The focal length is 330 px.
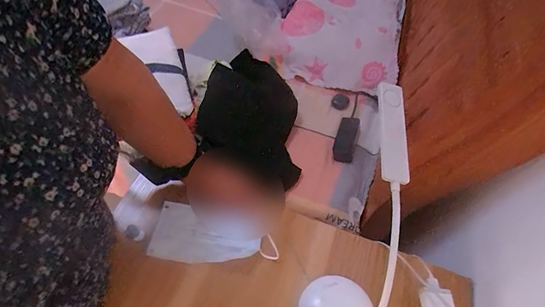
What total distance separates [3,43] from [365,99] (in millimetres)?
949

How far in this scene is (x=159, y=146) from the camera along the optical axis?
1.478 ft

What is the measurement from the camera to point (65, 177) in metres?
0.239

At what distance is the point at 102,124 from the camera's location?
0.939 ft

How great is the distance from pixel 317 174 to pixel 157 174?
541 millimetres

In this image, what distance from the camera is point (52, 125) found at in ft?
0.749

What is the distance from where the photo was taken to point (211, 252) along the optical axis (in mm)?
525

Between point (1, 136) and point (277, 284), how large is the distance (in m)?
0.423

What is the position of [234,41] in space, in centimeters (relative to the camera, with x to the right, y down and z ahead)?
(-12.9, -38.2, 113.0)

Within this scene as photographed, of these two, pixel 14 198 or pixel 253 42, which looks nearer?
pixel 14 198

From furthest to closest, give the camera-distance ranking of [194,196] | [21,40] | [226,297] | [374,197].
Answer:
[374,197] > [194,196] > [226,297] > [21,40]

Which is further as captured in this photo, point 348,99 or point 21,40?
point 348,99

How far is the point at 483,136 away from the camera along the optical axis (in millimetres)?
546

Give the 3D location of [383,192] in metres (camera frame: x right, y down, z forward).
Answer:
(0.297, 0.104, 0.888)

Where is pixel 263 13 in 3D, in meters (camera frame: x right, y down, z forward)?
(-0.029, -0.469, 1.111)

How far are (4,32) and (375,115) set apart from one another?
937mm

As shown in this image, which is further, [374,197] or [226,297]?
[374,197]

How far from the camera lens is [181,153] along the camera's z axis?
0.467 m

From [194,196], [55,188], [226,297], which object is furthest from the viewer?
[194,196]

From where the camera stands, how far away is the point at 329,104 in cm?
100.5

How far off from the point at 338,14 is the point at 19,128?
3.821 ft

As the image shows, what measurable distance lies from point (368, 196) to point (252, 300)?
50.6 centimetres

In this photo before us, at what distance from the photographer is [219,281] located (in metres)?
0.508
